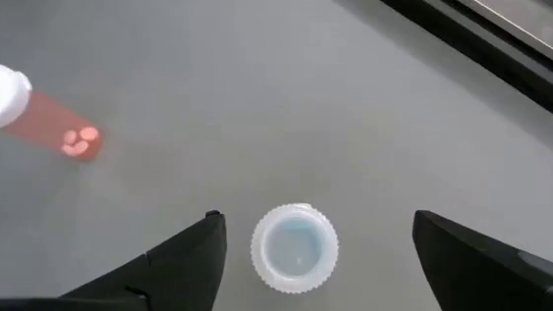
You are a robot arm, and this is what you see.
Q1. In image coordinates where y increases downward, which object has the bigger y value: the white bottle at (294, 248) or the small pink bottle at (54, 128)?
A1. the white bottle

Q2. Someone told to hand over the right one of the white bottle at (294, 248) and the small pink bottle at (54, 128), as seen in this photo, gives the white bottle at (294, 248). Was that wrong?
A2. no

Q3. After a horizontal mirror of the image, is the small pink bottle at (54, 128) found to the right or left of the white bottle at (294, 248)?
A3. right

